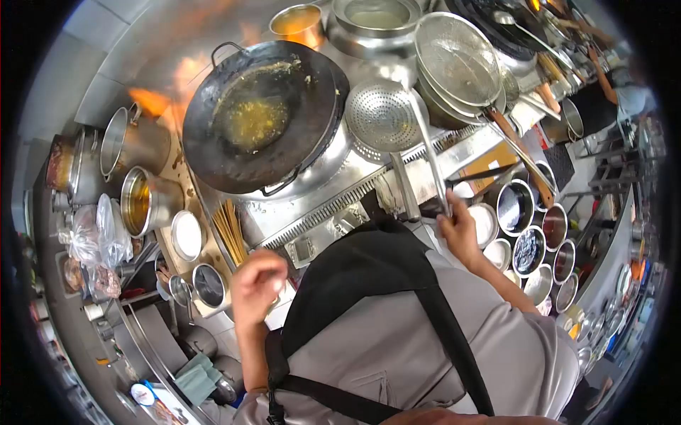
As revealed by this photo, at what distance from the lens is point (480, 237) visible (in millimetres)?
511

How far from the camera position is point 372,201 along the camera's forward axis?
58.2 centimetres

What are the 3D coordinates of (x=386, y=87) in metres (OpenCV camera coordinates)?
(0.142, -0.381, 0.569)

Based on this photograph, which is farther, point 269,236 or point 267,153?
point 269,236

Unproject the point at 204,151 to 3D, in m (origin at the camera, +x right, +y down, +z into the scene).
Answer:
(-0.364, -0.165, 0.485)

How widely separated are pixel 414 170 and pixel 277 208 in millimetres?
433

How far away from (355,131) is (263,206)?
375 millimetres

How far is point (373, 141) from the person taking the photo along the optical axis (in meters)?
0.593

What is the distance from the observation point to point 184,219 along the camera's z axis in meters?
0.588

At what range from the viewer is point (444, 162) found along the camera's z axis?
0.574 m

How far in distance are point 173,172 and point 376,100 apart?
812mm

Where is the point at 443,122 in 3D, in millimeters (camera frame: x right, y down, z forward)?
(316, -274, 565)

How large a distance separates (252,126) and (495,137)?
0.782 m

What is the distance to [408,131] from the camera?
601 millimetres

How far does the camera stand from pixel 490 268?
1.145ft

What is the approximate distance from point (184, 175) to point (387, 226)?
2.416ft

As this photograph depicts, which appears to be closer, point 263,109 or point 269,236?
point 263,109

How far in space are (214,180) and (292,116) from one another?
0.273 metres

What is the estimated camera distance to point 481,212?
0.516 m

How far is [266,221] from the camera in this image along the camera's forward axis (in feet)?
2.243
